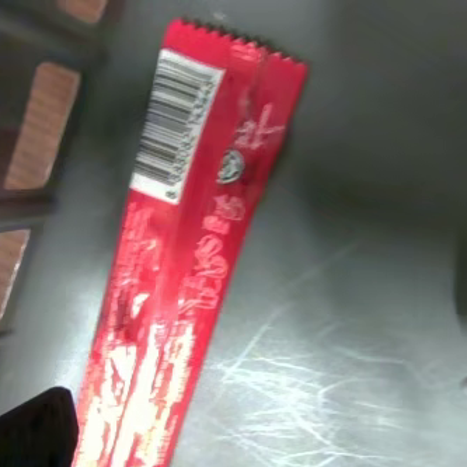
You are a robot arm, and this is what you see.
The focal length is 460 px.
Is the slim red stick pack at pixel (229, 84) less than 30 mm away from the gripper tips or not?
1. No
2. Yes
1
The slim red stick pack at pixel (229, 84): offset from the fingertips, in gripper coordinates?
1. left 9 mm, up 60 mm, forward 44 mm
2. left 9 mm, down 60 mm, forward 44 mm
1
